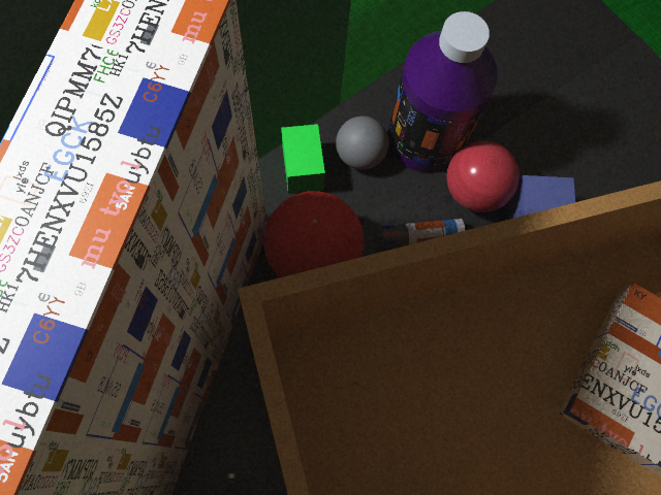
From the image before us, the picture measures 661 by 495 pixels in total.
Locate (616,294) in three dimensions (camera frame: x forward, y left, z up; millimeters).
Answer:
(536, -228, -37)

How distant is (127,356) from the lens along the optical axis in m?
0.278

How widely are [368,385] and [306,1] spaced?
2.180ft

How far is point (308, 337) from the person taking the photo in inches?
20.28

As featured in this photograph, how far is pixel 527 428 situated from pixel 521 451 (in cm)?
1.7

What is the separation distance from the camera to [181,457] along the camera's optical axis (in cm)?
47.1

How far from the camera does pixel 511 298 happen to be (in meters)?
0.531

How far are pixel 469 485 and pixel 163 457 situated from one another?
0.219m

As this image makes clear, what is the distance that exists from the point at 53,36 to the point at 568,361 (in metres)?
0.601

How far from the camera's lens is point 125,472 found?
33.3 cm

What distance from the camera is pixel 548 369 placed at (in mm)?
515

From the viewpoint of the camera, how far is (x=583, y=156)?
1.887 ft

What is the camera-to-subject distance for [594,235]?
0.489 meters

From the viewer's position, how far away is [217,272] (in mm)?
402

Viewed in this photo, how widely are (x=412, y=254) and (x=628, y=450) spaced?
0.741 ft

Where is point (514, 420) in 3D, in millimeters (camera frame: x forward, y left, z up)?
(502, -137, -129)

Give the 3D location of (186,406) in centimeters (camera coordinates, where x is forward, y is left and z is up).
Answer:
(43.4, 9.1, -10.1)
